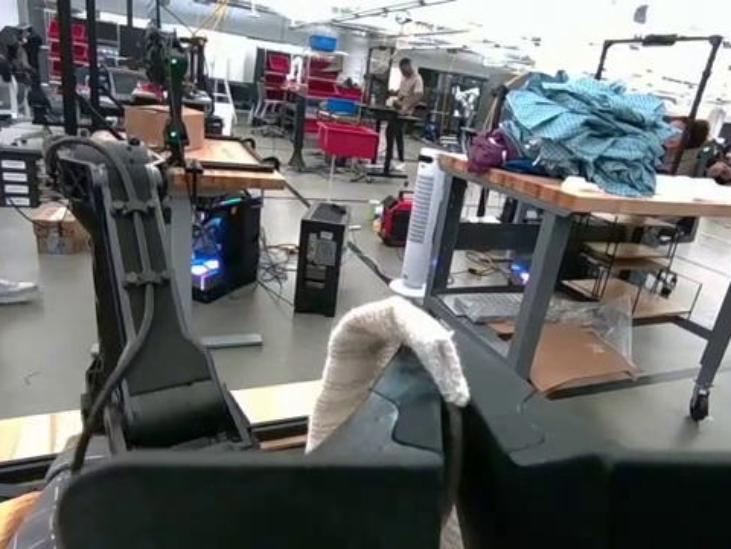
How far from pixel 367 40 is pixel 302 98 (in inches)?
39.03

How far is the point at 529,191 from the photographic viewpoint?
1.551 meters

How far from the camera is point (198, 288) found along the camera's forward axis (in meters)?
2.694

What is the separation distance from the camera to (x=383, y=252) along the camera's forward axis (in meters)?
3.985

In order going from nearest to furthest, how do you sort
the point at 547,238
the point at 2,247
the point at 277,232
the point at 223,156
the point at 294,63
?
1. the point at 547,238
2. the point at 223,156
3. the point at 2,247
4. the point at 277,232
5. the point at 294,63

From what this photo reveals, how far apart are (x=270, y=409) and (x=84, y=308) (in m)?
2.063

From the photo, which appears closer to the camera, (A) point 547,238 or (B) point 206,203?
(A) point 547,238

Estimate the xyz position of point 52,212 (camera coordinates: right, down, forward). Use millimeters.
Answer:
(-1846, -365, 2959)

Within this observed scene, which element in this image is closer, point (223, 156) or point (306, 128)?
point (223, 156)

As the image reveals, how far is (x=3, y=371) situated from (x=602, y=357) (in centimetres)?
229.1

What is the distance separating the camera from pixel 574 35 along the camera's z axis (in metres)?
4.792

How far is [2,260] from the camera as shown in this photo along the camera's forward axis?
279.8 centimetres

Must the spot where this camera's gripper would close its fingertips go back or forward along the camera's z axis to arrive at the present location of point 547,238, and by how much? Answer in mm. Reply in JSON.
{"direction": "forward", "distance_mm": 1377}

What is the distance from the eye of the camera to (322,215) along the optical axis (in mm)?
2796

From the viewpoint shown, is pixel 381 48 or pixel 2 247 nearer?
pixel 2 247

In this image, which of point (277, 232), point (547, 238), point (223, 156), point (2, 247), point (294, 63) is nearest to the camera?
point (547, 238)

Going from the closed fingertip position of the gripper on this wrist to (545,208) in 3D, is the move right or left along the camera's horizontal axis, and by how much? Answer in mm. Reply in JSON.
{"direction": "right", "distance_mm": 540}

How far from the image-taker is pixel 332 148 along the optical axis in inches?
183.64

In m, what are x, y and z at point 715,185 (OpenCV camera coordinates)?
(1.498, -0.382, 2.031)

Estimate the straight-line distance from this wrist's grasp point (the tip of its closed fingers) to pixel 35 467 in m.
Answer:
0.674

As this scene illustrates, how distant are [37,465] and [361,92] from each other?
540.4 cm

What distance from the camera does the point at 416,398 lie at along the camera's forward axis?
72mm

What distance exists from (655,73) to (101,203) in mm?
3933

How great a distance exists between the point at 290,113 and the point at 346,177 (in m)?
0.952

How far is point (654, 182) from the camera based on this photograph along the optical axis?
1.622 m

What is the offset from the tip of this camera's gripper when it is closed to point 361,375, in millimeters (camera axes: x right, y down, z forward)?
(-15, 7, 11)

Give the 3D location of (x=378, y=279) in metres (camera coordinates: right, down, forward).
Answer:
(0.094, 0.035, 3.402)
